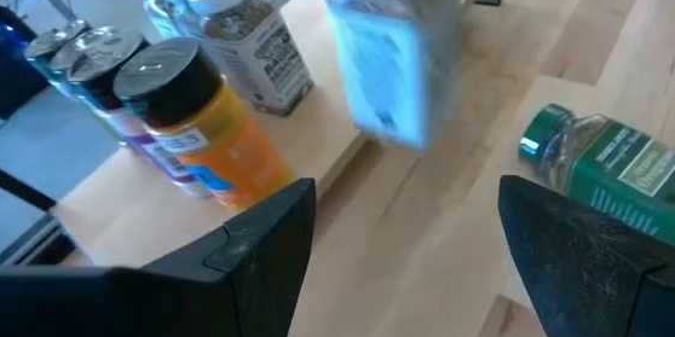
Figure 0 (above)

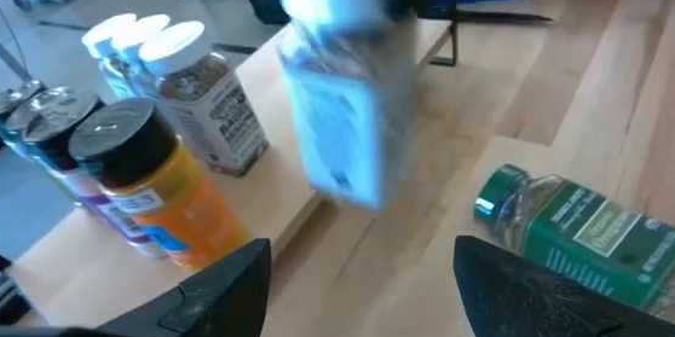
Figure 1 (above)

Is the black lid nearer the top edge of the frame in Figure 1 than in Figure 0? no
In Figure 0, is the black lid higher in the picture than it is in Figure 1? yes
